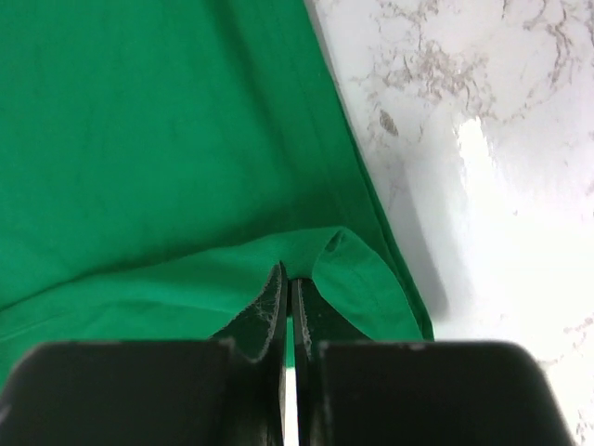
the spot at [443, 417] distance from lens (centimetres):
3.0
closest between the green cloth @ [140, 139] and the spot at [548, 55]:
spot at [548, 55]
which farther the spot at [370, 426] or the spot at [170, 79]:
spot at [170, 79]
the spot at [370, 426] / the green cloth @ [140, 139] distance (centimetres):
21.9
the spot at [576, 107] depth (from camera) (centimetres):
14.5
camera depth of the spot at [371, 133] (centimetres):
17.3
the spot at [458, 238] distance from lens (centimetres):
18.0
